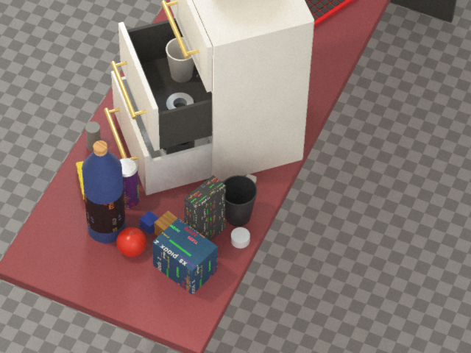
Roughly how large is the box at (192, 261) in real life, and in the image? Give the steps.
True span: about 15.2 cm
Endpoints: (159, 236), (211, 275)
Apparent span = sqrt((211 - 159)^2 + (275 - 236)^2) = 65 px
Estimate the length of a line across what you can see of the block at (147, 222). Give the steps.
True span: about 4.1 cm
Endpoints: (143, 228), (154, 215)
Apparent span = sqrt((154 - 143)^2 + (228 - 215)^2) = 17 px
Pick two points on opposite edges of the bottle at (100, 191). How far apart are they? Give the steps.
True span: about 8.6 cm
Endpoints: (84, 193), (123, 190)
Apparent span = sqrt((123 - 84)^2 + (193 - 190)^2) = 39 px
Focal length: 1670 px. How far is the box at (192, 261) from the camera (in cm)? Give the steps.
Depth = focal length * true span / apparent span = 1670 * 15.2 / 65 = 390.5 cm
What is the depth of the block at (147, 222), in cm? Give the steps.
Depth = focal length * true span / apparent span = 1670 * 4.1 / 17 = 402.8 cm
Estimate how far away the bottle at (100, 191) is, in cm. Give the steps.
Depth = focal length * true span / apparent span = 1670 * 8.6 / 39 = 368.3 cm
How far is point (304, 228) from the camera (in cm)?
490.3
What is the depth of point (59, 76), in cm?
522.3
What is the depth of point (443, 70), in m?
5.27
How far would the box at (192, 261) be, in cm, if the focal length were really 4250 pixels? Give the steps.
Depth = focal length * true span / apparent span = 4250 * 15.2 / 65 = 993.8 cm
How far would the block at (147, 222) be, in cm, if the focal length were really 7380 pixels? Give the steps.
Depth = focal length * true span / apparent span = 7380 * 4.1 / 17 = 1779.9 cm
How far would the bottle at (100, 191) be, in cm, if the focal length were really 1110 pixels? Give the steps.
Depth = focal length * true span / apparent span = 1110 * 8.6 / 39 = 244.8 cm
